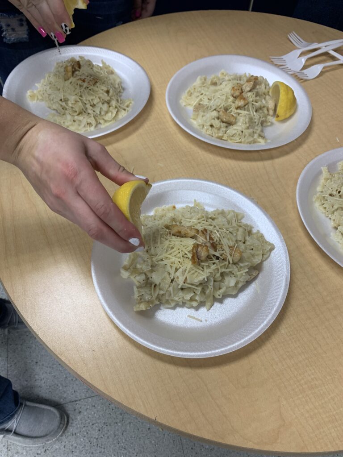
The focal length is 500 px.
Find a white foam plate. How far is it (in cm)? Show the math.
Location: (224, 312)
Edge pixels: (110, 317), (286, 250)
Size in pixels = √((286 − 110)² + (317 − 250)²) = 188 px
Actual size ≈ 21.1 cm
Distance = focal length × actual size ÷ size in pixels = 500 × 21.1 ÷ 188 = 56.1 cm
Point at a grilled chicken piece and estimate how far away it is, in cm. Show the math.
Location: (184, 231)
Edge pixels: (171, 229), (198, 233)
Size in pixels = √((198 − 171)² + (233 − 229)²) = 27 px
Actual size ≈ 3.2 cm
Distance = focal length × actual size ÷ size in pixels = 500 × 3.2 ÷ 27 = 59.3 cm
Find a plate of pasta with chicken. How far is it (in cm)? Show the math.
Location: (195, 272)
Edge pixels: (105, 309), (282, 236)
Size in pixels = √((282 − 105)² + (309 − 236)²) = 191 px
Actual size ≈ 21.9 cm
Distance = focal length × actual size ÷ size in pixels = 500 × 21.9 ÷ 191 = 57.3 cm
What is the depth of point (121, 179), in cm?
55.6
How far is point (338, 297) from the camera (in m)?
0.578
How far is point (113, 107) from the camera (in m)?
0.752
